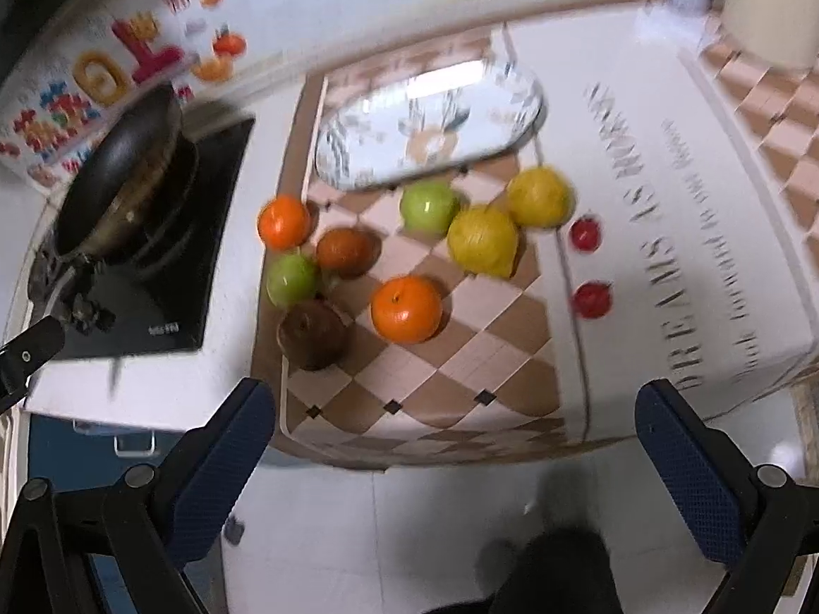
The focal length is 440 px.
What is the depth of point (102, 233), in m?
0.414
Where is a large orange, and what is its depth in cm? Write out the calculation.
Position in the image: (404, 305)
Opposite edges: (370, 309), (441, 309)
Apparent size = 441 − 370 = 71 px
Physical size ≈ 6.2 cm
Distance from the camera = focal length × physical size ÷ apparent size = 440 × 6.2 ÷ 71 = 38.4 cm
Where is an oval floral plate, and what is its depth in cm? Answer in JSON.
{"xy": [458, 114], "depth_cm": 50.5}
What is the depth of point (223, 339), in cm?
45.5
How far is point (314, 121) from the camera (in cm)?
59.3
